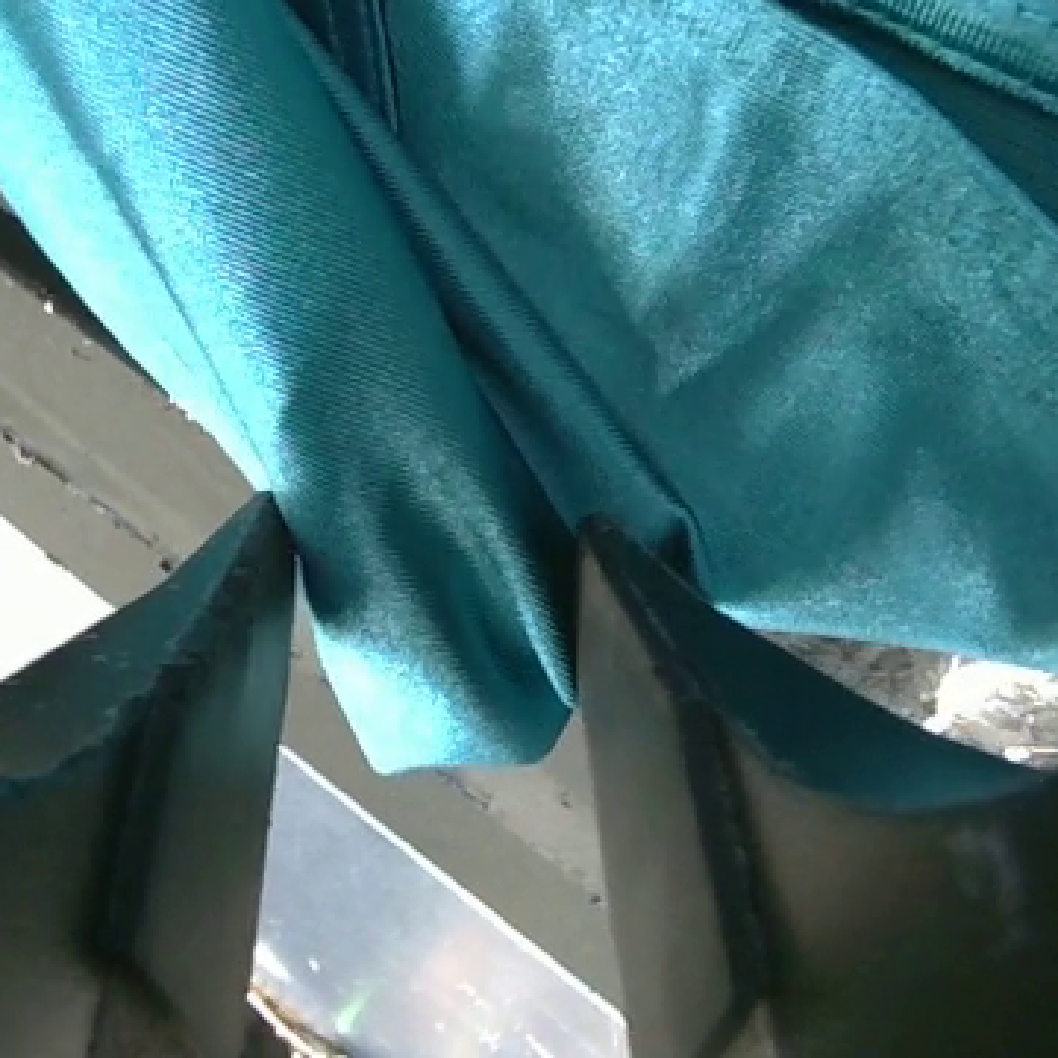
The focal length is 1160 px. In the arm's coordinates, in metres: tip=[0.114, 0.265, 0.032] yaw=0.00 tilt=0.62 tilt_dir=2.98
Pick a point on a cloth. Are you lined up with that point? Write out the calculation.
Cloth: at (762, 113)
Spot straight below the gripper: (430, 526)
Gap right in the picture: about 0.026 m
Gap up in the picture: about 0.062 m
Picture right, in the arm's axes = (cos(yaw), sin(yaw)) = (cos(0.00), sin(0.00)) = (1.000, 0.000)
Picture up, in the arm's axes = (-sin(yaw), cos(yaw)) = (0.000, 1.000)
Move = gap right * picture right + gap up * picture up = 0.026 * (1.000, 0.000) + 0.062 * (0.000, 1.000) = (0.026, 0.062) m
New position = tip + move = (0.114, 0.265) + (0.026, 0.062) = (0.140, 0.327) m
Length of the move = sqrt(0.026^2 + 0.062^2) = 0.067 m
Lined up (within 0.02 m)? 0.067 >= 0.02, so no
